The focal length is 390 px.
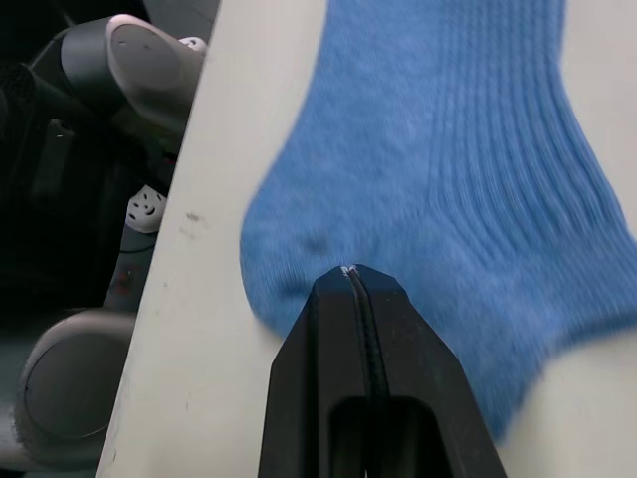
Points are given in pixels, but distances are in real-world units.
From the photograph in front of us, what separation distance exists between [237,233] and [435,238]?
58mm

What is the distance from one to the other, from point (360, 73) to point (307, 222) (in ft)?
0.197

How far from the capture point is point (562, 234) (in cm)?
10.2

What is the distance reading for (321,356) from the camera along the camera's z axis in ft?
0.202

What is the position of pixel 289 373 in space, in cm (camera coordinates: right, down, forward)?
(-0.5, 2.2, 6.3)

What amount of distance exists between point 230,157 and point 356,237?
2.07 inches

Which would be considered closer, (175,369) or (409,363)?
(409,363)

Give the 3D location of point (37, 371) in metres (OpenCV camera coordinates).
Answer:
(-0.161, 0.078, 0.220)

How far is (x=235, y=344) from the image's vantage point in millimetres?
108

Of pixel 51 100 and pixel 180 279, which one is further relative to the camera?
pixel 51 100

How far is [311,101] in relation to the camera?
133mm

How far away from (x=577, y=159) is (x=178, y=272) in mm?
123

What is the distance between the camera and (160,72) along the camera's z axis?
30.2 cm

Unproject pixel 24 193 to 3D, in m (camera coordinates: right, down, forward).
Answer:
(-0.170, -0.025, 0.222)

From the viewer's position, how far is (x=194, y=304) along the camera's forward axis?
11.3 centimetres

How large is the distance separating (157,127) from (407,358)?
12.30 inches

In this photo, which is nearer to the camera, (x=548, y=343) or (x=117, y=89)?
(x=548, y=343)

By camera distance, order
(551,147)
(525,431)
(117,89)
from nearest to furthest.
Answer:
(525,431)
(551,147)
(117,89)

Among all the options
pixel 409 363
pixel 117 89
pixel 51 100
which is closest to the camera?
pixel 409 363

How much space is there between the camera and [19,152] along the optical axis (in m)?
0.217

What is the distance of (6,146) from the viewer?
214mm

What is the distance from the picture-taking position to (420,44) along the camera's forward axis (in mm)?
136
